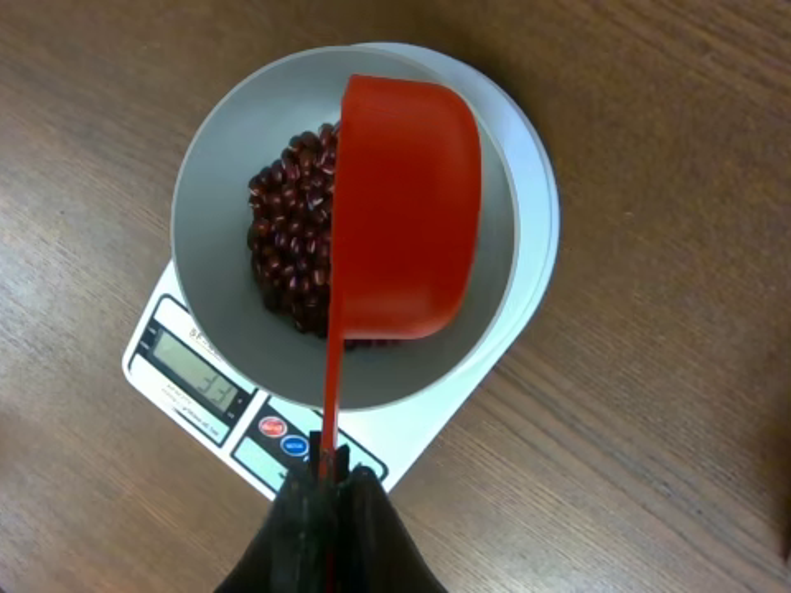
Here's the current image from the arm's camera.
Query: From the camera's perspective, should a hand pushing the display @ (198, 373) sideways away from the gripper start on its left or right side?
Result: Right.
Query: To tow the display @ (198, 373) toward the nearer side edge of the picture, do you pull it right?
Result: No.
